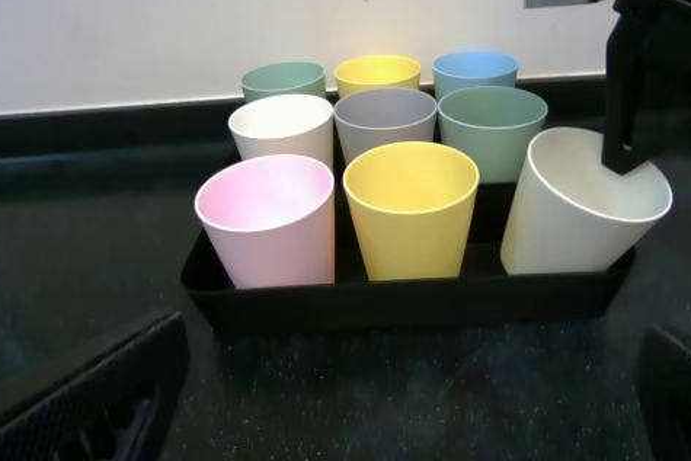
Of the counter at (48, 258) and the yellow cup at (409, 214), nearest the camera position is the yellow cup.
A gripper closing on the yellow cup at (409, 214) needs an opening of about 7.0 cm.
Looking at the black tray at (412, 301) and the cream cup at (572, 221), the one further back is the black tray.
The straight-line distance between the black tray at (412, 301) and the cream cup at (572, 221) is 10.3 cm.
